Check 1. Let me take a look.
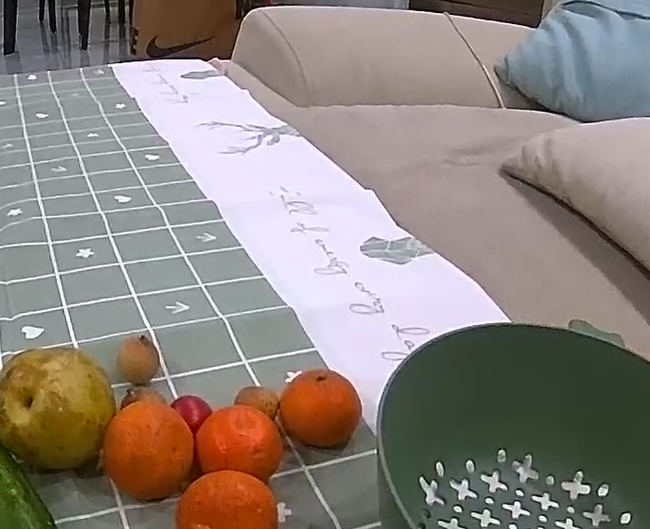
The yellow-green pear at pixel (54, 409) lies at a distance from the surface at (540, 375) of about 249 mm.
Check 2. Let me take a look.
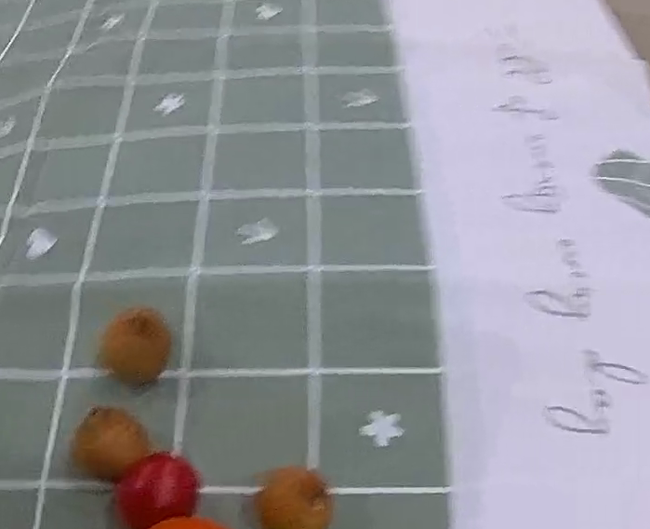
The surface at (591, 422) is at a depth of 248 mm.
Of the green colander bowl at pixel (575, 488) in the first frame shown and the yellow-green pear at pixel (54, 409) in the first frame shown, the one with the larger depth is the green colander bowl.
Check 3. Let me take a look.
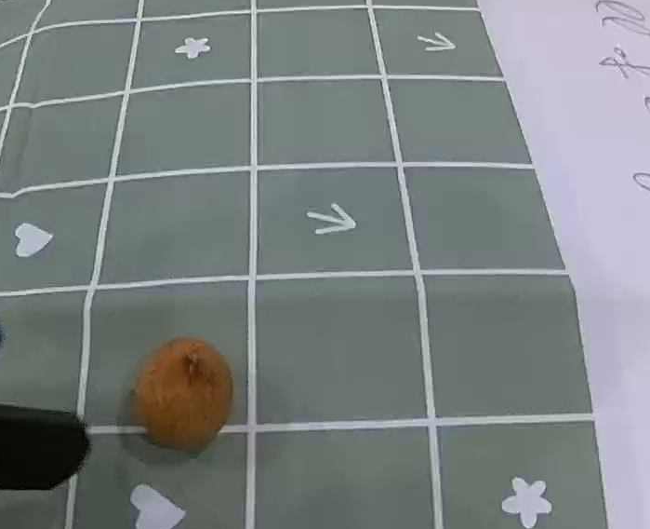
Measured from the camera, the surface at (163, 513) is 171 mm away.
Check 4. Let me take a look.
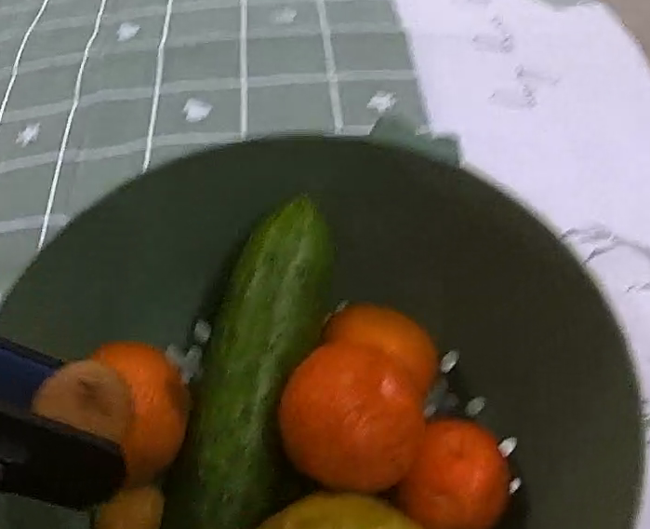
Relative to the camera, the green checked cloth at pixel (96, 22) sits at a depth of 442 mm.
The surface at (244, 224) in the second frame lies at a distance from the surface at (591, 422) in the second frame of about 167 mm.
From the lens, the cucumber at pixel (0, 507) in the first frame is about 266 mm away.
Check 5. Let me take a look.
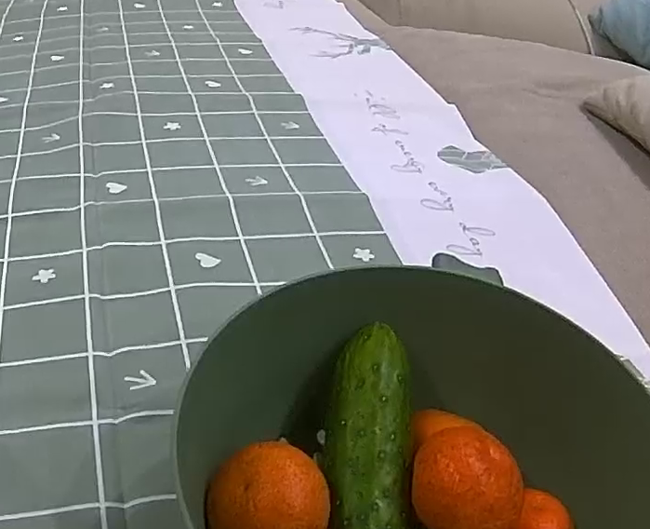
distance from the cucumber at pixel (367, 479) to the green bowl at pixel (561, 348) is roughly 107 mm
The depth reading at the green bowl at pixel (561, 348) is 293 mm.
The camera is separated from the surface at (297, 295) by 285 mm.
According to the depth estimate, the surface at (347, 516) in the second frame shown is 226 mm from the camera.
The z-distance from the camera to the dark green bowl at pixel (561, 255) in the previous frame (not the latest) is 212 mm.
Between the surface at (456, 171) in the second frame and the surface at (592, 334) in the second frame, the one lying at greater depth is the surface at (456, 171) in the second frame.
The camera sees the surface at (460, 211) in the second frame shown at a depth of 313 mm.
